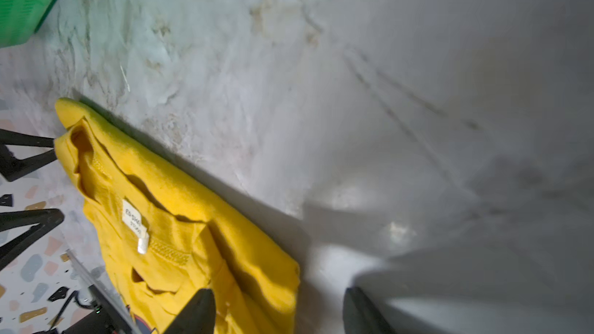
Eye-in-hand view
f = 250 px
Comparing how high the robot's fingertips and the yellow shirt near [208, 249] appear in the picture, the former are lower.
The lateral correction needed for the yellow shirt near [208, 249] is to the left.
